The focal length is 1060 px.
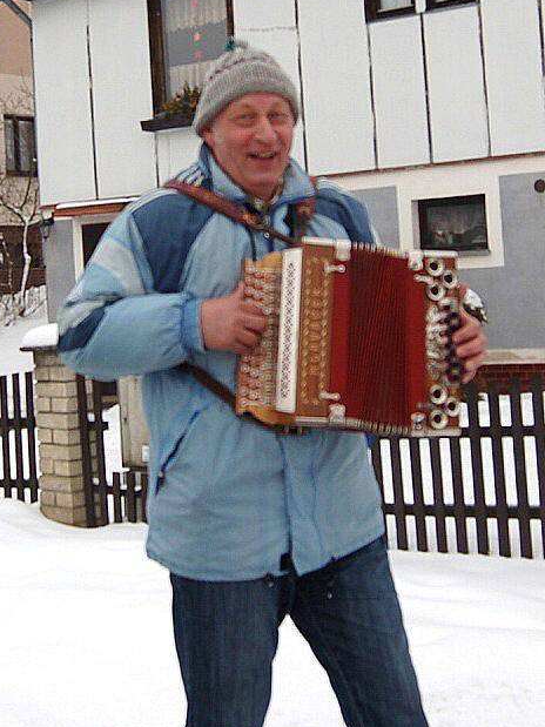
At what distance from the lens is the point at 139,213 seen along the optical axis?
225 centimetres

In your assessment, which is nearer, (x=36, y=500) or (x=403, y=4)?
(x=36, y=500)

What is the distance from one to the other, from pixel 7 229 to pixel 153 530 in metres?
20.8

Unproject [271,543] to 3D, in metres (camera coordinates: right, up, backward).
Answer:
(0.00, -0.37, -2.21)

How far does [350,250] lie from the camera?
216cm

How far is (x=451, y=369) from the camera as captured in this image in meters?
2.24

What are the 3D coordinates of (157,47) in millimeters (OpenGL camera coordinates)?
(-1429, 3943, -13238)

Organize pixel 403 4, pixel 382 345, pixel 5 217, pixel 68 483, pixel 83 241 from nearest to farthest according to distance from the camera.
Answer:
pixel 382 345, pixel 68 483, pixel 403 4, pixel 83 241, pixel 5 217

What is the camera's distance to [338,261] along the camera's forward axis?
2150mm

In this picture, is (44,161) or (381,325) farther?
(44,161)

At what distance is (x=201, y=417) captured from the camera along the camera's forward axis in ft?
7.20

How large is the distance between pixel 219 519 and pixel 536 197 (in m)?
9.48

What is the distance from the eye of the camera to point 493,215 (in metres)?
11.2

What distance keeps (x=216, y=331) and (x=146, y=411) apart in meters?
0.32

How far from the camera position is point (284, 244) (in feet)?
7.49

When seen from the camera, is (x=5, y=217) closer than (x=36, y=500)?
No

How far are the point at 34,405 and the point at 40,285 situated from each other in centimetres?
1573

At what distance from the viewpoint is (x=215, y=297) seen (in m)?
2.22

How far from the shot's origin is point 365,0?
11681mm

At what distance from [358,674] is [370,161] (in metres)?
10.00

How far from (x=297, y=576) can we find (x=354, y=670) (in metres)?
0.25

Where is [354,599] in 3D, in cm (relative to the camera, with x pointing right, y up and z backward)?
(18, -51, -231)

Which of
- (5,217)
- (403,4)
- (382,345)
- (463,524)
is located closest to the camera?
(382,345)
